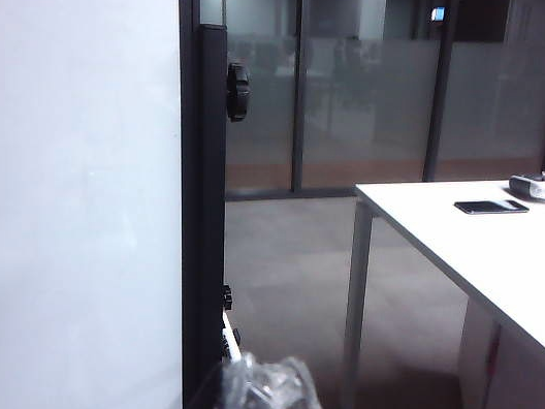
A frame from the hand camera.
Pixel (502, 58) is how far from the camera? In camera coordinates, pixel (502, 58) has a depth of 3.264 meters.
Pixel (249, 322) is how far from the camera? In camera coordinates, pixel (249, 322) has a depth of 1.912 meters.
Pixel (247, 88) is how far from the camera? In camera coordinates, pixel (247, 88) has a depth of 0.392 meters.
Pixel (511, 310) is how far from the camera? In camera coordinates, pixel (511, 310) has a depth of 0.721 meters.
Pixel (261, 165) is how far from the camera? In camera coordinates, pixel (261, 165) has a depth of 3.191 meters.
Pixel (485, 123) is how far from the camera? In camera coordinates, pixel (485, 123) has a depth of 3.403 meters.
